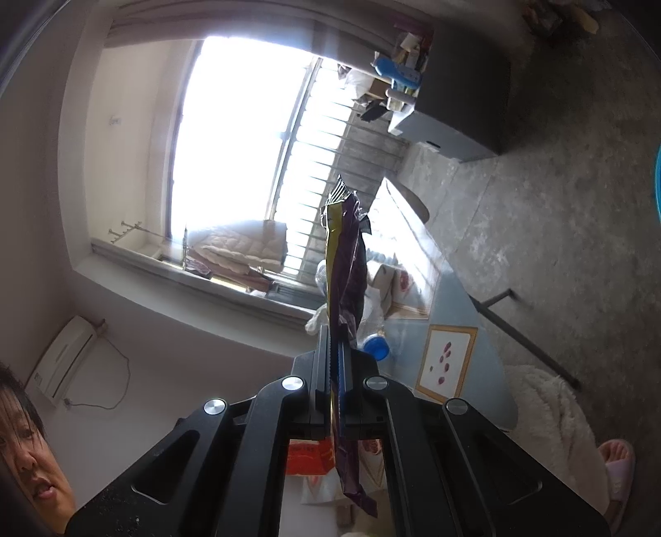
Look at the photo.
> Do you think the spot at pixel (262, 180) or the purple wrapper seen at (344, 263) is closer to the camera?
The purple wrapper seen at (344, 263)
> Please tell me the depth of the spot at pixel (141, 212) as seen from the camera. A rough figure will do.
Approximately 237 cm
> Tell me how far into the scene the spot at pixel (335, 323) sits, measured from the camera. A rough figure will do.
Approximately 11 cm
> what is distance of the spot at pixel (263, 131) to the camera
A rough figure will do.
Approximately 209 cm
> Which of the two, the spot at pixel (531, 257) or the spot at pixel (381, 388), is further from the camera?
The spot at pixel (531, 257)
